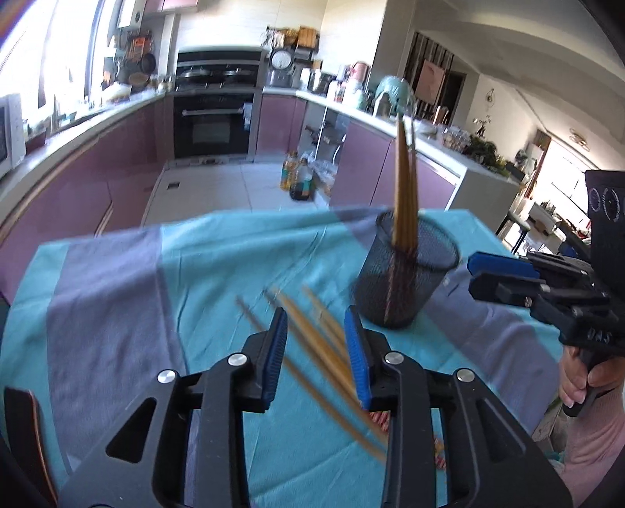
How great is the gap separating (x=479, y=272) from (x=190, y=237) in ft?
0.957

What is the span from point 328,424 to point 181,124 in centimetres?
235.8

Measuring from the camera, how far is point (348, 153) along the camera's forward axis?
130.3 cm

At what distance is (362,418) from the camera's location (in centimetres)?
15.5

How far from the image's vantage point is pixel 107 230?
69.9 centimetres

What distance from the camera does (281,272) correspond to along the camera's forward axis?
259mm

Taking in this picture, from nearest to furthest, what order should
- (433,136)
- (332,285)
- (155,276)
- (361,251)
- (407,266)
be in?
(407,266), (155,276), (332,285), (361,251), (433,136)

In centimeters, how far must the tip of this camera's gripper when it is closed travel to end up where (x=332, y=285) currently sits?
13.3

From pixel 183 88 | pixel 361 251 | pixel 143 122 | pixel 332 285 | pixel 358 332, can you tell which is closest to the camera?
pixel 358 332

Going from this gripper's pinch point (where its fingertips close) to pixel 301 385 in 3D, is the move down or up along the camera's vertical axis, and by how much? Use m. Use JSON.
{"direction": "down", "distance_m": 0.072}

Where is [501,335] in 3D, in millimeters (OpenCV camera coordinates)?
(256, 113, 237)

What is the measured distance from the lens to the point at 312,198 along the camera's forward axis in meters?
1.867

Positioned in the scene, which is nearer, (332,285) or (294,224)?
(332,285)

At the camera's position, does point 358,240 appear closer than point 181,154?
Yes

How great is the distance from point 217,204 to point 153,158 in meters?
0.713

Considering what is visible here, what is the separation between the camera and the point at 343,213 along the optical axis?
0.364 m

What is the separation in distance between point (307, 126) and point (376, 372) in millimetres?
2120

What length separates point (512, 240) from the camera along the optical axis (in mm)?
2622

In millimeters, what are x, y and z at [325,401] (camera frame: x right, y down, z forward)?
(9, 118, 163)

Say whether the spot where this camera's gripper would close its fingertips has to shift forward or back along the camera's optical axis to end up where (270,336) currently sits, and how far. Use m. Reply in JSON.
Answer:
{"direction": "back", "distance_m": 0.038}

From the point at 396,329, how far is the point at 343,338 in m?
0.059

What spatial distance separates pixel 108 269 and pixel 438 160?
915 mm

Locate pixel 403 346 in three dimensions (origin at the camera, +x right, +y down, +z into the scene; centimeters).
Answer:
(9.1, 9.5, 21.7)

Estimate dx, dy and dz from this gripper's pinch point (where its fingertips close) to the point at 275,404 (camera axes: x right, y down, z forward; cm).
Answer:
(-2.8, 8.2, 2.5)

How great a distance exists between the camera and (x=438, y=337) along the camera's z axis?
230 mm

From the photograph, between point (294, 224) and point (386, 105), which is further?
point (386, 105)

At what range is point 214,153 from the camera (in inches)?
80.75
